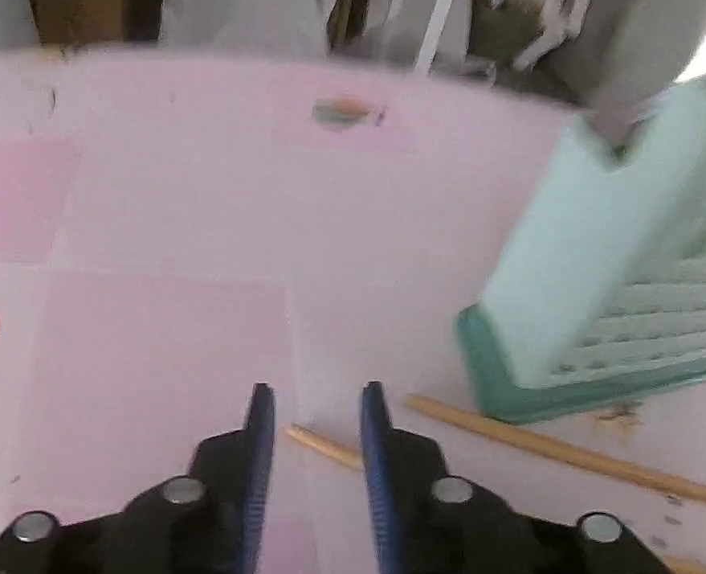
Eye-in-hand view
<question>what depth is pixel 334,370 at</question>
<answer>From the look of it, pixel 334,370 is 18.6 centimetres from the camera.</answer>
<question>Is the gap between the camera and pixel 295,555 smaller than 30 centimetres?</question>
<answer>yes</answer>
<question>30 centimetres: is pixel 654,535 farther than that from the camera?</question>
<answer>no</answer>
<question>What is the distance between pixel 4,239 and pixel 340,395, measured point to point?</question>
<answer>Between pixel 4,239 and pixel 340,395, the distance is 16.3 centimetres.</answer>
<question>Camera distance of pixel 274,556?</question>
<answer>In camera coordinates, pixel 274,556 has a depth of 13.3 centimetres.</answer>
<question>what is distance of pixel 442,228 to the camera</question>
<answer>Relative to the camera, pixel 442,228 sits at a depth of 26.0 centimetres.</answer>
